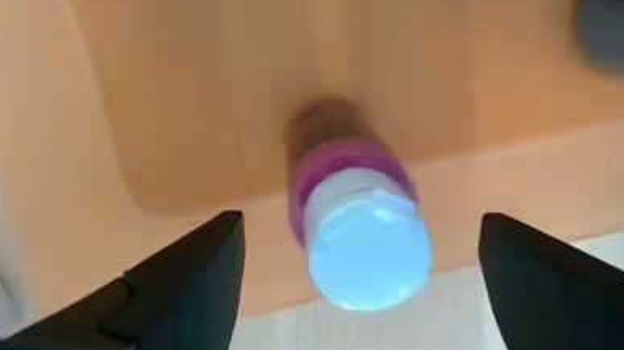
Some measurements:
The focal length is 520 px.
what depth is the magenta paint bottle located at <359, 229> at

10.8 centimetres.

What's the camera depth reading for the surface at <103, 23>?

18.8 centimetres.

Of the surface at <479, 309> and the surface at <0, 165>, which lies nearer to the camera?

The surface at <0, 165>.

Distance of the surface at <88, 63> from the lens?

19.2 centimetres.

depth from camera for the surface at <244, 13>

19.0 centimetres.

